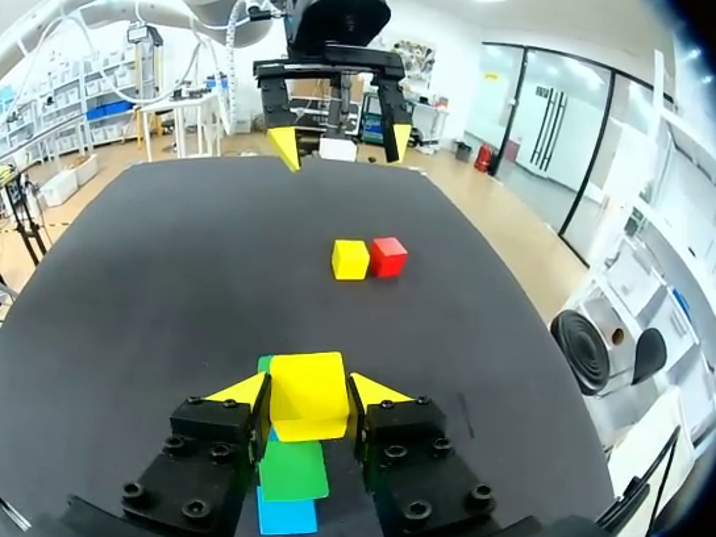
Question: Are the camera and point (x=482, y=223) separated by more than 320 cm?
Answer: No

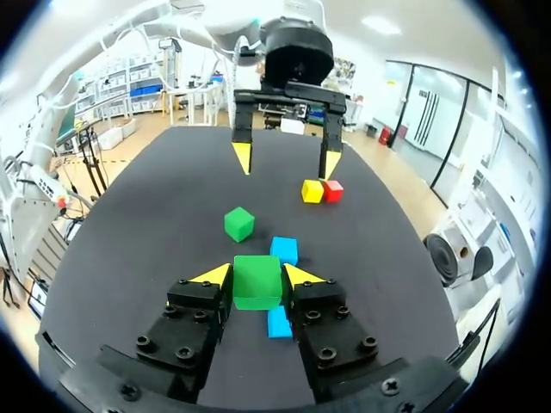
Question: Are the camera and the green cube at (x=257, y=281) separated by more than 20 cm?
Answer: No

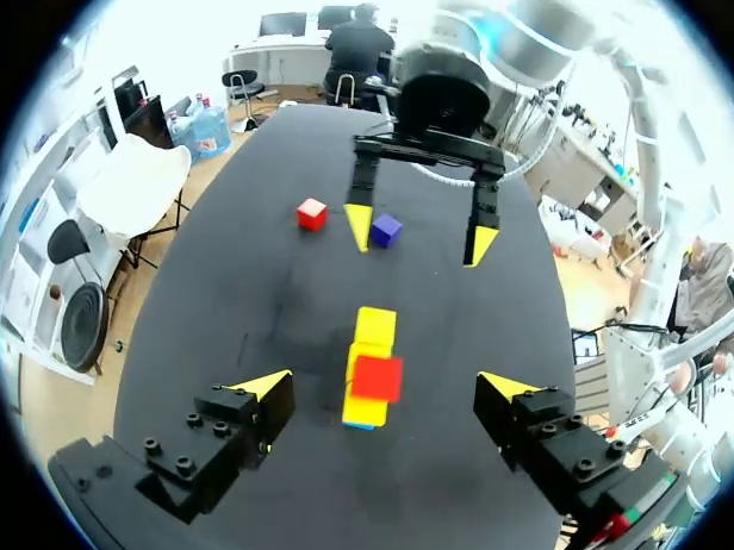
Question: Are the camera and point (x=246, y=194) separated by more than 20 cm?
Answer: Yes

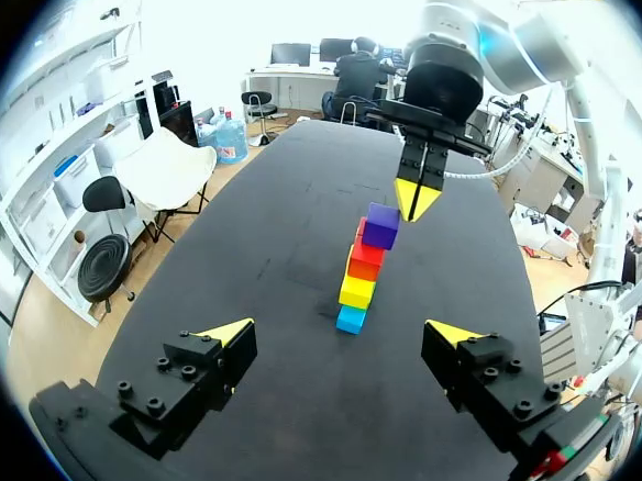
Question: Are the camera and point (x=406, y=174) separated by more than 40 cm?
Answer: No

